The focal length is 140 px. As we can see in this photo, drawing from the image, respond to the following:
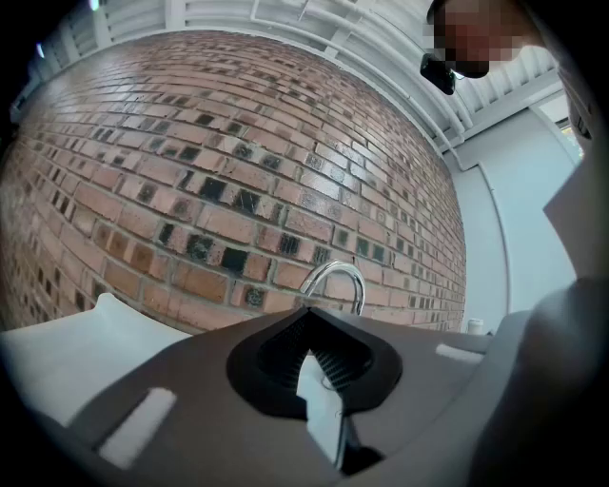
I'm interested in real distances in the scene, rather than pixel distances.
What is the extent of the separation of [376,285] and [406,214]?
0.334m

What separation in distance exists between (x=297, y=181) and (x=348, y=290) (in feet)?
0.994

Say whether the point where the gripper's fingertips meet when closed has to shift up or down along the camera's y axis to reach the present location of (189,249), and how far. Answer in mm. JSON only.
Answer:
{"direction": "up", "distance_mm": 38}

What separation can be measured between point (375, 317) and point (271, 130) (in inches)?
23.88

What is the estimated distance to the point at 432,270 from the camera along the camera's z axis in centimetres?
53.6

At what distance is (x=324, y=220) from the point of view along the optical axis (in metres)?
0.349

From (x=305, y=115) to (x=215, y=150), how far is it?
1.056 feet

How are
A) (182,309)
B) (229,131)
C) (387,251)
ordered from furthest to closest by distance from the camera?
(387,251)
(229,131)
(182,309)

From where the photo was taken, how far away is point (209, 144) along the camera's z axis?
0.267 metres

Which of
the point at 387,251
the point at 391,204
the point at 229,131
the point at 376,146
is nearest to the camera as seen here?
the point at 229,131

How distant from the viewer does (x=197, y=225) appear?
0.789 feet

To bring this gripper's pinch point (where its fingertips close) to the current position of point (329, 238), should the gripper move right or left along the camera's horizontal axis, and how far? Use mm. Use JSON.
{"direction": "right", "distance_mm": 53}

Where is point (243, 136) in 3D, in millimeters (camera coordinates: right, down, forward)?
(-157, -267, 301)

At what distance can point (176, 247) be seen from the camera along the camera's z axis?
0.718ft

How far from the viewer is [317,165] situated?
0.368 metres

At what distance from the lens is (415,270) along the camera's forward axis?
0.474 metres

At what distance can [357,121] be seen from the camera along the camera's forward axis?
0.497m

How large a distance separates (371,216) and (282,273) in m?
0.316

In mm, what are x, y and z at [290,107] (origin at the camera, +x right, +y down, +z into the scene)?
(-46, -444, 373)

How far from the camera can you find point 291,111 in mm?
372

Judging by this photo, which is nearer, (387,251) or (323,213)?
(323,213)

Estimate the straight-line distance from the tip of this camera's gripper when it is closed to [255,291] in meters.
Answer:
0.192

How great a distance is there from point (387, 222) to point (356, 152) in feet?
0.877

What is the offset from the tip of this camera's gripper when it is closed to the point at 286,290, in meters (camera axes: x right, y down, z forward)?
(-0.045, 0.049, 0.178)

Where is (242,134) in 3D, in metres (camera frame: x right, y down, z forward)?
(-0.160, -0.274, 0.300)

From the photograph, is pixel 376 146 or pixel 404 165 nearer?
pixel 376 146

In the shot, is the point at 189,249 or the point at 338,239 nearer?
the point at 189,249
